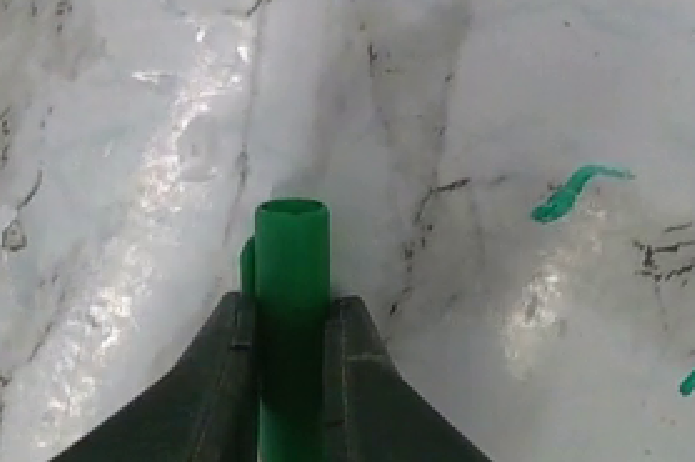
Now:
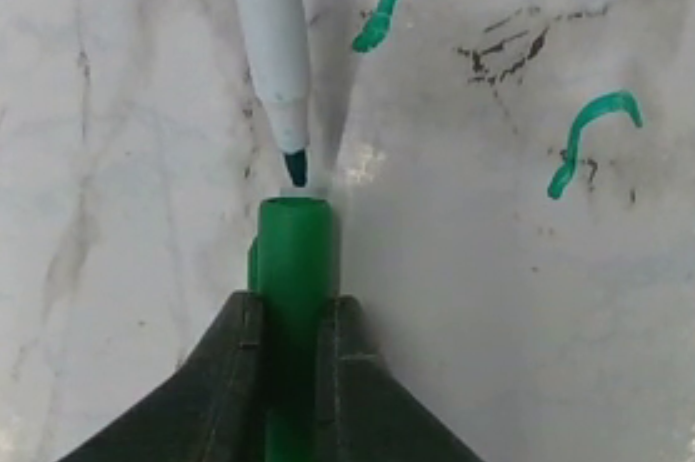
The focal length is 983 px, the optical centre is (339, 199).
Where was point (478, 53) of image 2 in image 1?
[653, 249]
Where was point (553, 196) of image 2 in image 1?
[684, 392]
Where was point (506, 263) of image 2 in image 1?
[622, 442]
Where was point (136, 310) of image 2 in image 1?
hidden
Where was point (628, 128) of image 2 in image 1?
out of view
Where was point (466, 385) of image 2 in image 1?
out of view
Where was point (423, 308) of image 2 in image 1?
out of view
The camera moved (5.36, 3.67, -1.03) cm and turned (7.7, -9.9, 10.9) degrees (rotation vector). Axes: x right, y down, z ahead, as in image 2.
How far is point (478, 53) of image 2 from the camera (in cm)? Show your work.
Match in image 1: (653, 249)
Lens distortion: small
Corrected for the turn = (653, 249) rotated by (-7.7, 9.9, -10.9) degrees = (875, 308)
Parallax in x = 875 − 478 = 397 px
Pixels from centre = 875 − 339 = 536 px
Depth = (focal length × move right − pixels from centre × move ahead) ÷ parallax = (983 × 5.36 − 536 × (-1.03)) ÷ 397 = (5268.88 − (-552.08)) ÷ 397 = 5820.96 ÷ 397 = 14.7 cm
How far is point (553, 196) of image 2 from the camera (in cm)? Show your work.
Match in image 1: (684, 392)
Lens distortion: small
Corrected for the turn = (684, 392) rotated by (-7.7, 9.9, -10.9) degrees = (953, 461)
Parallax in x = 953 − 553 = 400 px
Pixels from centre = 953 − 339 = 614 px
Depth = (focal length × move right − pixels from centre × move ahead) ÷ parallax = (983 × 5.36 − 614 × (-1.03)) ÷ 400 = (5268.88 − (-632.42)) ÷ 400 = 5901.3 ÷ 400 = 14.8 cm
